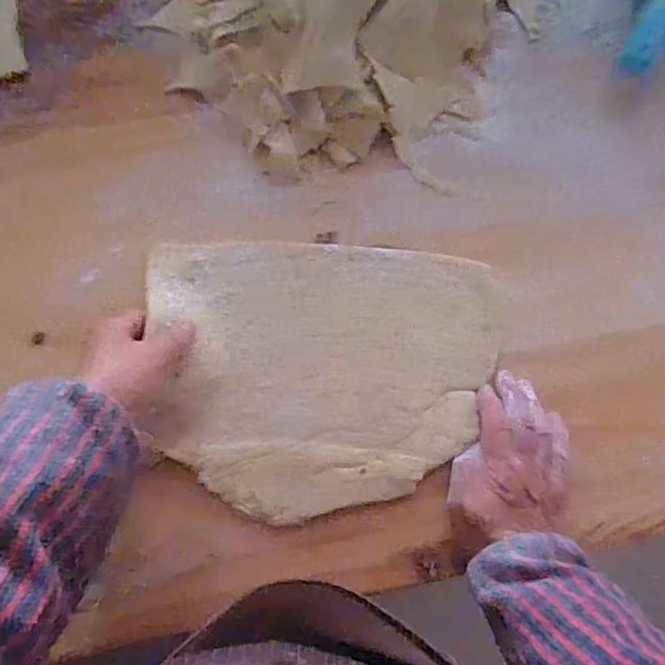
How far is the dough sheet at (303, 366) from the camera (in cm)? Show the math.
Endpoints: (146, 327), (502, 327)
Actual size ≈ 30.7 cm
Size in pixels = 502 - 146 = 356 px
Focal length ≈ 590 px
Depth = focal length * actual size / size in pixels = 590 * 30.7 / 356 = 50.9 cm
